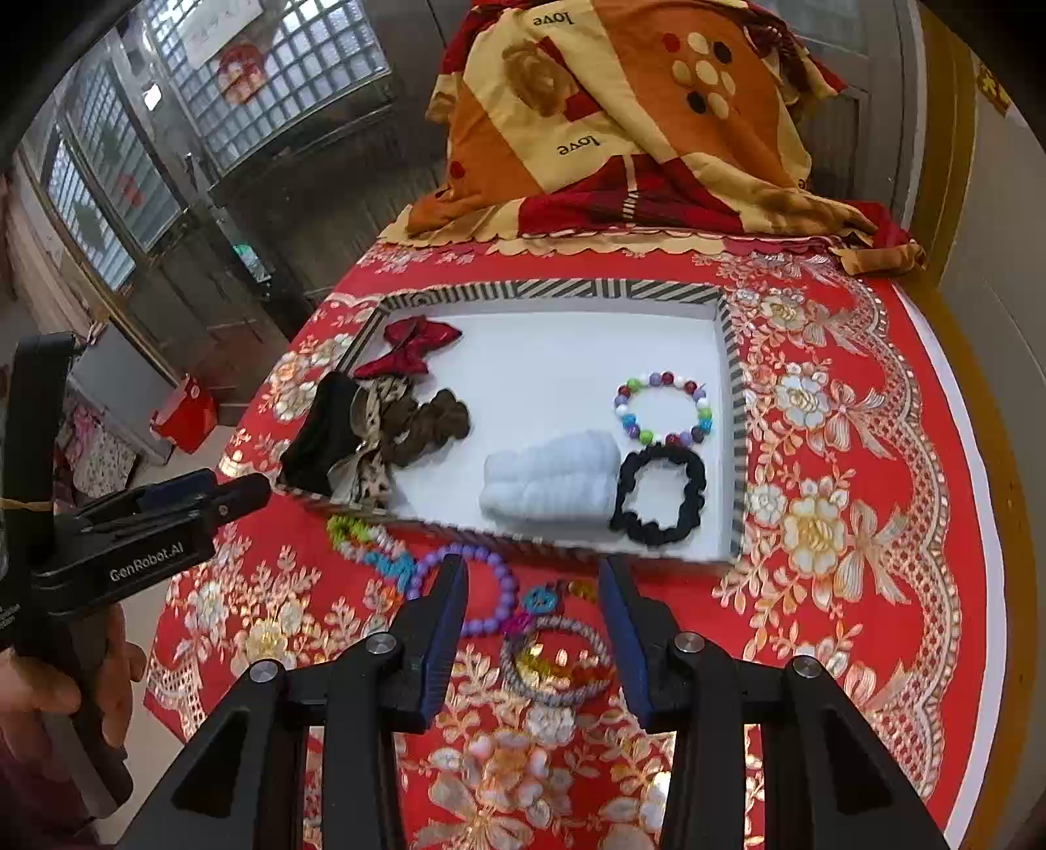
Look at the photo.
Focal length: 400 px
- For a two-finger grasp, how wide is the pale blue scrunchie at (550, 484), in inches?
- 1.9 in
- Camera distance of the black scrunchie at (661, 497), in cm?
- 24.1 cm
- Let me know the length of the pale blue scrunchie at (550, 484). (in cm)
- 8.1 cm
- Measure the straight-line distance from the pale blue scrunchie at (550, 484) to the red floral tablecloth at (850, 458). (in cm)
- 21.9 cm
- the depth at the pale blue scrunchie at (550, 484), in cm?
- 22.3 cm
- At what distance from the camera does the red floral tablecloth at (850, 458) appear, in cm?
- 22.0 cm
